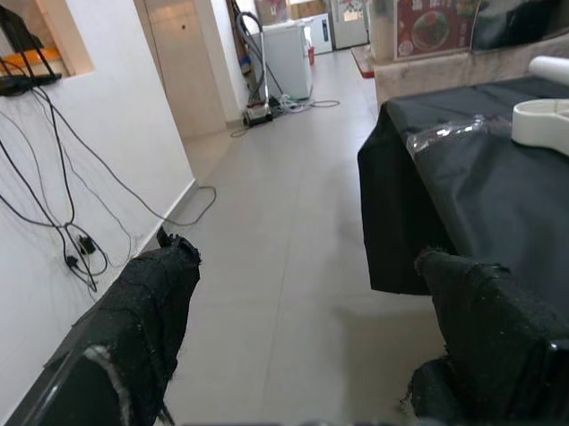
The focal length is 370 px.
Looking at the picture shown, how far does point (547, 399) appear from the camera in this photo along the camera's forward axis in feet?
0.203

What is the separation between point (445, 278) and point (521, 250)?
0.208 metres

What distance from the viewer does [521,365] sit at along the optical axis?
0.211ft

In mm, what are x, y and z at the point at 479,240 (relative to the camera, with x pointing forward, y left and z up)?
(275, -147, -21)

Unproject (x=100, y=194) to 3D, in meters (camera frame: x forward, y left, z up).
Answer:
(1.247, 0.620, 0.062)

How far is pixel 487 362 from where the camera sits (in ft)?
0.241

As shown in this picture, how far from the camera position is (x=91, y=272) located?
117.6cm

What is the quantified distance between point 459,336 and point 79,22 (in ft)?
4.887

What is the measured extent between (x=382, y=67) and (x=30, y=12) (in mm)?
1087

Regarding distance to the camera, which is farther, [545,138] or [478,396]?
[545,138]

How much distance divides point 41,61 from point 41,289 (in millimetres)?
648

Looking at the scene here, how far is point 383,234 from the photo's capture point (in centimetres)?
81.8

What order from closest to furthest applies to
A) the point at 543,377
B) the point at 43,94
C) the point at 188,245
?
the point at 543,377 → the point at 188,245 → the point at 43,94

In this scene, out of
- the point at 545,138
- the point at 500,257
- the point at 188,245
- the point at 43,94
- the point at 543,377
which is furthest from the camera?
the point at 43,94

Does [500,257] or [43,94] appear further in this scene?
[43,94]

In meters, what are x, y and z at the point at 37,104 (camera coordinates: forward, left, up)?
(1.021, 0.684, 0.302)

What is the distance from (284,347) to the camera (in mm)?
995

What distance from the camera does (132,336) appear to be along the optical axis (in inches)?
2.62

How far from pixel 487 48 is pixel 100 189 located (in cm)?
120.5

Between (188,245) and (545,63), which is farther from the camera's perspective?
(545,63)

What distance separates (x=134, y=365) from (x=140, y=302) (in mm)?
11

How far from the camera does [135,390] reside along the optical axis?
0.223 feet

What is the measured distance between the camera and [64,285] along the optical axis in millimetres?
1071
